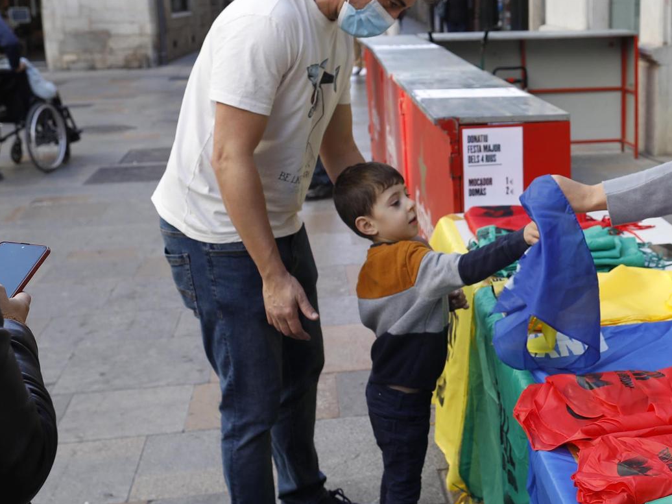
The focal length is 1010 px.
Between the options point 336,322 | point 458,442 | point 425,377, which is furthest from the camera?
point 336,322

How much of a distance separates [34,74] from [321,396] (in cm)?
708

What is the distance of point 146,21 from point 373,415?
21.7m

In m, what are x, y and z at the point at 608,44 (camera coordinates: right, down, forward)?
(3.07, -2.35, 11.29)

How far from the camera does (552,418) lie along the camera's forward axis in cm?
233

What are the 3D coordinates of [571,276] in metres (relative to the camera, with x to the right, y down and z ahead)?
(0.60, 0.06, 2.53)

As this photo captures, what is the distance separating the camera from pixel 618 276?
10.6 feet

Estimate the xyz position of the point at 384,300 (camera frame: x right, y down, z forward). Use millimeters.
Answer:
(141, 141, 2942)

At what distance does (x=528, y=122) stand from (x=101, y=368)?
8.84 ft

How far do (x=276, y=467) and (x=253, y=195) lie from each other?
172cm

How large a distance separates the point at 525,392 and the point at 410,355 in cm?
59

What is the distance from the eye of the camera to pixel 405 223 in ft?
9.60

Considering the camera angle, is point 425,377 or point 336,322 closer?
point 425,377

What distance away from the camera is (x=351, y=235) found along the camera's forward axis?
326 inches

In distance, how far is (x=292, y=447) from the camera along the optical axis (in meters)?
3.61

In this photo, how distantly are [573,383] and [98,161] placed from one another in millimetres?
10397

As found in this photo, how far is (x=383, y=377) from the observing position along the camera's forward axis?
305 centimetres

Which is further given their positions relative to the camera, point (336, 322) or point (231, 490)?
point (336, 322)

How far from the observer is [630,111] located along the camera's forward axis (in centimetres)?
1143

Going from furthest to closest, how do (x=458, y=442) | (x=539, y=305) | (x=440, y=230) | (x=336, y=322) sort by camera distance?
(x=336, y=322) > (x=440, y=230) > (x=458, y=442) > (x=539, y=305)

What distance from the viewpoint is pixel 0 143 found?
39.7 feet

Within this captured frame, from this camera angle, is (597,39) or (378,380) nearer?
(378,380)

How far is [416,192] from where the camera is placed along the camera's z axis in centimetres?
735
